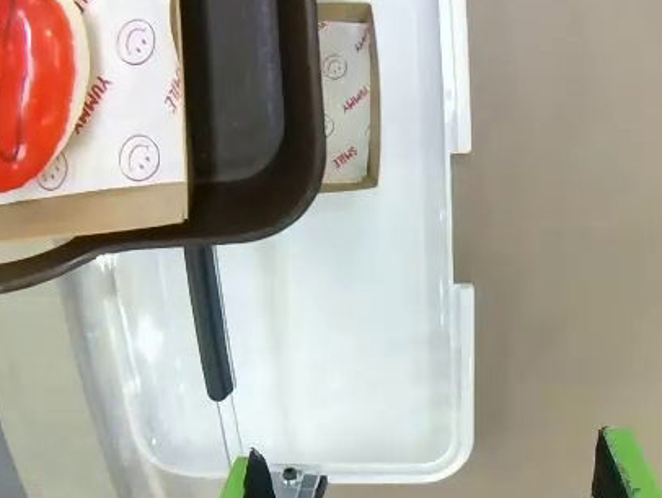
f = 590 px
What's the distance to pixel (457, 56) from the camera position?
A) 0.135 m B) 0.230 m C) 0.390 m D) 0.079 m
C) 0.390 m
Depth of pixel (22, 71) from the viewer?
A) 0.318 m B) 0.188 m
B) 0.188 m
How much distance separates the camera from pixel (361, 311)?
A) 0.464 m B) 0.258 m
A) 0.464 m
Do you think pixel (121, 182) or pixel (405, 426) is closer to the camera?
A) pixel (405, 426) B) pixel (121, 182)
B) pixel (121, 182)
Could you estimate how far pixel (411, 227) is from the camera?
A) 0.902 m B) 0.310 m C) 0.632 m D) 0.442 m
D) 0.442 m
Is distance camera to pixel (247, 373) smaller than 1.1 m?
A) No B) Yes
B) Yes
